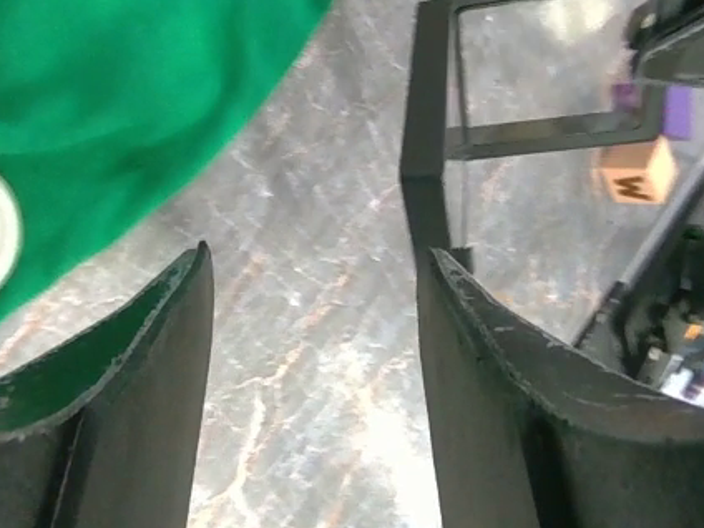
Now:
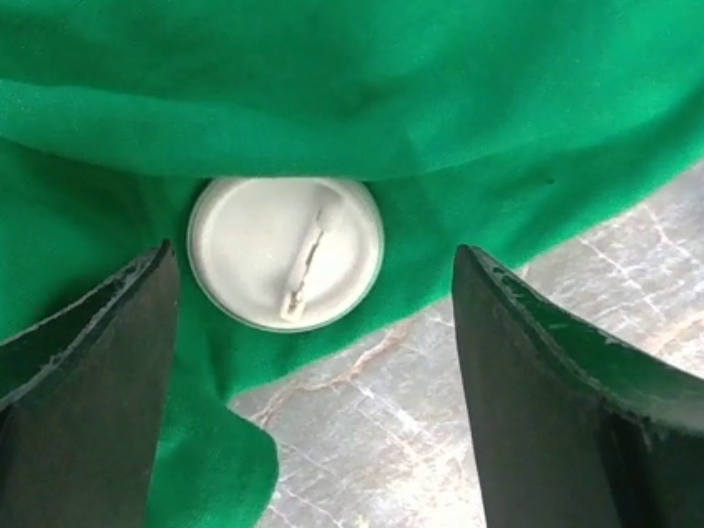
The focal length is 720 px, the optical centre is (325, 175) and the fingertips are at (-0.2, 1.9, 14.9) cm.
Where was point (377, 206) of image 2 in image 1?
[12, 190]
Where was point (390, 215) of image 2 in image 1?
[23, 198]
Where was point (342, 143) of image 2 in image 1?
out of view
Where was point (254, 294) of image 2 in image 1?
out of view
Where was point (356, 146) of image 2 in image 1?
out of view
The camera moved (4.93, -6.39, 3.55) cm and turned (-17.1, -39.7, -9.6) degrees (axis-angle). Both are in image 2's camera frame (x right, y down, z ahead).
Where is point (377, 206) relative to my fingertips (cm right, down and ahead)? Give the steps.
In image 1: (12, 190)
Lens distortion: small
With the camera's turn undone = (12, 190) rotated by (17.1, 39.7, 9.6) degrees = (555, -44)
Parallax in y = -44 - 206 = -250 px
Pixels from centre = -44 - 175 = -219 px
Depth = (focal length * move down - pixels from centre * move ahead) / parallax = (720 * (-6.39) - (-219) * 3.55) / (-250) = (-4600.8 - (-777.45)) / (-250) = -3823.35 / (-250) = 15.3 cm
Right of the camera = (x - centre x) * depth / focal length = (377 - 325) * 15.3 / 720 = 1.1 cm
Down from the camera = (y - centre y) * depth / focal length = (206 - 175) * 15.3 / 720 = 0.7 cm
Offset = (right, down, depth) - fingertips = (1.1, 0.7, 15.3) - (-0.2, 1.9, 14.9) = (1.3, -1.2, 0.4) cm
Between the fingers? maybe
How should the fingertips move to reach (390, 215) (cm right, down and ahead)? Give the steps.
In image 1: (23, 198)
Lens distortion: small
With the camera's turn undone = (23, 198) rotated by (17.1, 39.7, 9.6) degrees = (564, -35)
Parallax in y = -35 - 215 = -250 px
Pixels from centre = -35 - 175 = -210 px
Depth = (focal length * move down - pixels from centre * move ahead) / parallax = (720 * (-6.39) - (-210) * 3.55) / (-250) = (-4600.8 - (-745.5)) / (-250) = -3855.3 / (-250) = 15.4 cm
Right of the camera = (x - centre x) * depth / focal length = (390 - 325) * 15.4 / 720 = 1.4 cm
Down from the camera = (y - centre y) * depth / focal length = (215 - 175) * 15.4 / 720 = 0.9 cm
Offset = (right, down, depth) - fingertips = (1.4, 0.9, 15.4) - (-0.2, 1.9, 14.9) = (1.6, -1.0, 0.5) cm
Between the fingers? maybe
